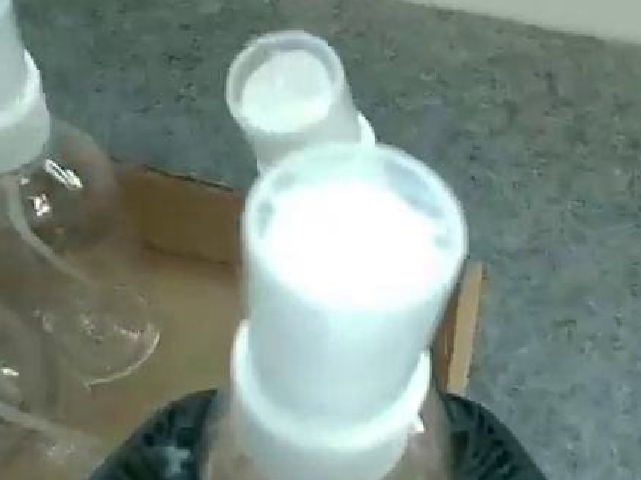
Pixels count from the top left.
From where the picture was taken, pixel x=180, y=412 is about 11cm away.
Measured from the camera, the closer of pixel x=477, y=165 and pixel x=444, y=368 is pixel x=444, y=368.
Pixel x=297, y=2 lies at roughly 33cm from the camera.
